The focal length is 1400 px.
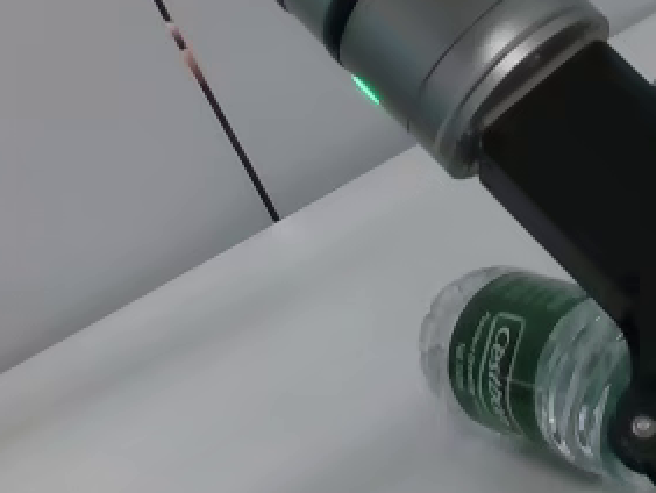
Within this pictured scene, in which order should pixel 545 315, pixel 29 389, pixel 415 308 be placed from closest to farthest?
pixel 545 315
pixel 415 308
pixel 29 389

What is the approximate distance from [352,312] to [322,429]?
108 mm

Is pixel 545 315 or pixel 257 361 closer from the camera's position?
pixel 545 315

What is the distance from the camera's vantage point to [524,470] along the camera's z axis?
50.1cm

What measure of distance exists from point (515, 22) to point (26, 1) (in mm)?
561

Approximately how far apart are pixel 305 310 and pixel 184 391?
0.241 feet

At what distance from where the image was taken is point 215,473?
24.18 inches

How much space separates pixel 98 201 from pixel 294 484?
34.6 centimetres

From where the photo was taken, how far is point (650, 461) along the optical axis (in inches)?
11.79

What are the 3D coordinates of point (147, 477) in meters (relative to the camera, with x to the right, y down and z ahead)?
(-0.079, 0.103, 0.643)

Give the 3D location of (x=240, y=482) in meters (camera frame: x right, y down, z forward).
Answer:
(-0.036, 0.098, 0.596)

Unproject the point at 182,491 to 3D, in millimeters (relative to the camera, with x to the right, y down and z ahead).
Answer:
(-61, 104, 615)

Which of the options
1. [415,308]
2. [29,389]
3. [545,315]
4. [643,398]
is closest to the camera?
[643,398]

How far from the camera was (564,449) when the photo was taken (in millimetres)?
451

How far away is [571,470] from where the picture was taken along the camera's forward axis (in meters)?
0.487

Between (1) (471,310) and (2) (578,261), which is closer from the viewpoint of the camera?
(2) (578,261)

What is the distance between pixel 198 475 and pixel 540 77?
1.139 feet

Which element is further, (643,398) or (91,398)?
(91,398)

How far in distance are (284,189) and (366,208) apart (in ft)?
0.294

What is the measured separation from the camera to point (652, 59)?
0.839 m

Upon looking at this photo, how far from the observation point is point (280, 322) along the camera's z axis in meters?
0.737

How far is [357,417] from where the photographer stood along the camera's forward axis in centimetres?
60.0

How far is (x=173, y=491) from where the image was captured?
0.618 m
